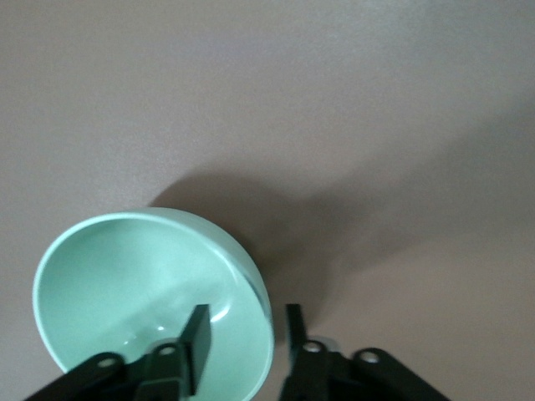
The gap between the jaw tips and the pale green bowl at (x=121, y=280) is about 3.0 in.
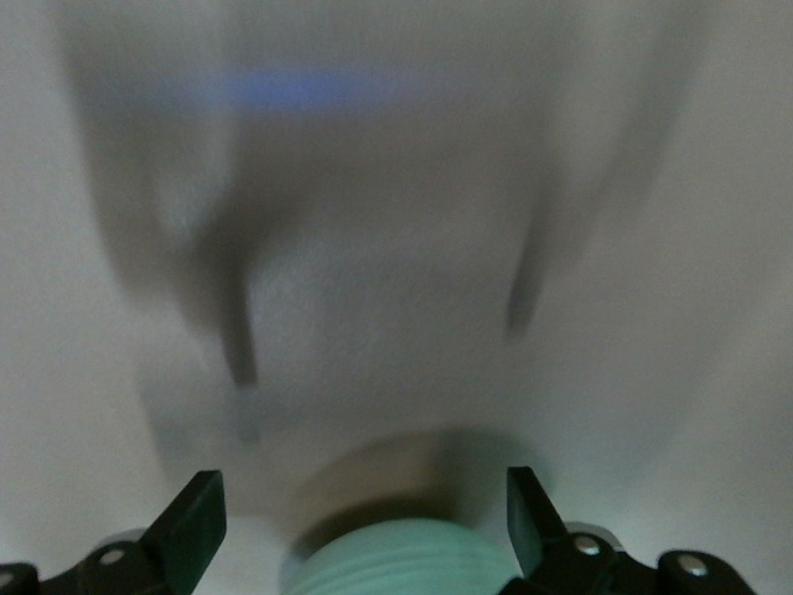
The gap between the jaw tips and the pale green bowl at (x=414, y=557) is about 1.4 in.
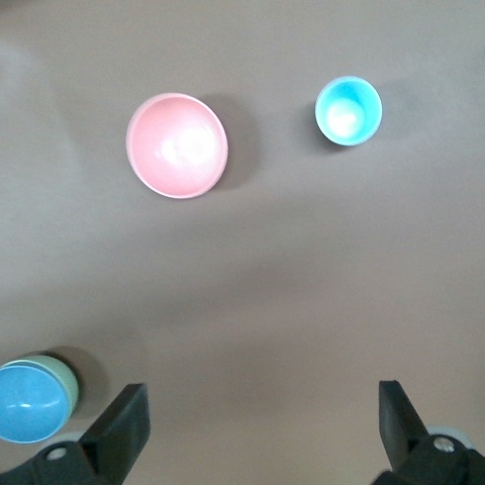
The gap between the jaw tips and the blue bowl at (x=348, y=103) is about 17.3 in.
